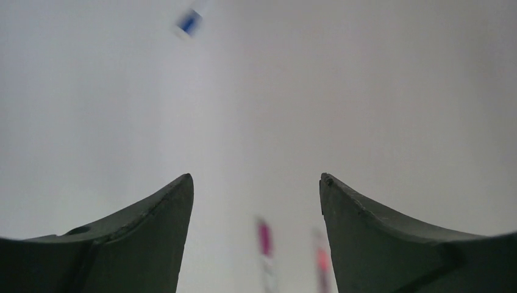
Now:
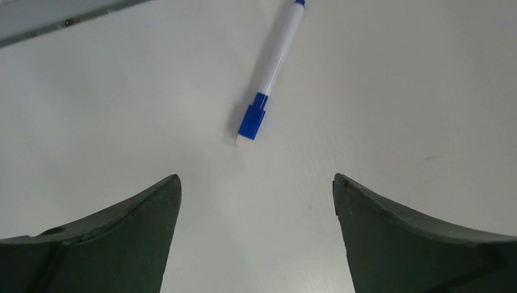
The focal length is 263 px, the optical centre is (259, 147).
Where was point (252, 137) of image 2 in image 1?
[190, 35]
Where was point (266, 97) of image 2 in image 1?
[202, 19]
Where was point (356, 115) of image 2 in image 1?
[246, 38]
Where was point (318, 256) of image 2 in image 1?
[212, 110]
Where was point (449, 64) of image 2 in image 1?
[299, 23]
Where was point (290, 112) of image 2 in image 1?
[213, 29]
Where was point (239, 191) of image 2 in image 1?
[178, 63]
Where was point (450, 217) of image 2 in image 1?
[294, 107]
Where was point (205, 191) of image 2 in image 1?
[161, 59]
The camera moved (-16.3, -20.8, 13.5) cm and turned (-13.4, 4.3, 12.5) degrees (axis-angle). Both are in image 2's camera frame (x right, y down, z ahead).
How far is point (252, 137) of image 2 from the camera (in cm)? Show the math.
In image 1: (190, 35)
Lens distortion: small
With the camera's turn undone = (190, 35) rotated by (13.4, -4.3, -12.5) degrees = (123, -27)
Parallax in y = -27 - 137 = -164 px
Pixels from centre = -27 - 147 = -174 px
Depth = (focal length * move down - pixels from centre * move ahead) / parallax = (263 * (-20.8) - (-174) * 13.5) / (-164) = (-5470.4 - (-2349)) / (-164) = -3121.4 / (-164) = 19.0 cm
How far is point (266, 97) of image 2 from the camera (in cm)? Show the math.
In image 1: (202, 19)
Lens distortion: small
With the camera's turn undone = (202, 19) rotated by (13.4, -4.3, -12.5) degrees = (131, -51)
Parallax in y = -51 - 97 = -148 px
Pixels from centre = -51 - 147 = -198 px
Depth = (focal length * move down - pixels from centre * move ahead) / parallax = (263 * (-20.8) - (-198) * 13.5) / (-148) = (-5470.4 - (-2673)) / (-148) = -2797.4 / (-148) = 18.9 cm
